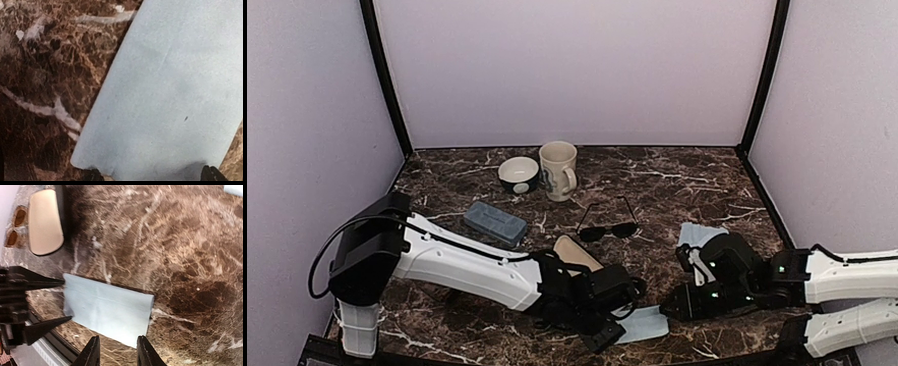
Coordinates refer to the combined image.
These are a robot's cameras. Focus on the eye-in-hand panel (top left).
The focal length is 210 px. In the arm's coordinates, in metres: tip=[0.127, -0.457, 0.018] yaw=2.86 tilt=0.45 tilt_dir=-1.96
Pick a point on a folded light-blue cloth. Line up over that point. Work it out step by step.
Folded light-blue cloth: pixel (184, 67)
Where the gripper would land: (153, 174)
Gap right in the picture ≈ 0.016 m
Gap up in the picture ≈ 0.053 m
Picture right, in the arm's axes = (cos(yaw), sin(yaw)) = (cos(2.86), sin(2.86)) = (-0.961, 0.278)
Picture up, in the arm's axes = (-sin(yaw), cos(yaw)) = (-0.278, -0.961)
Move = gap right * picture right + gap up * picture up = 0.016 * (-0.961, 0.278) + 0.053 * (-0.278, -0.961) = (-0.030, -0.046) m
Target = tip + move = (0.127, -0.457) + (-0.030, -0.046) = (0.097, -0.503) m
Distance to move = sqrt((-0.030)^2 + (-0.046)^2) = 0.055 m
Lined up to begin with (within 0.02 m)? 0.055 >= 0.02, so no
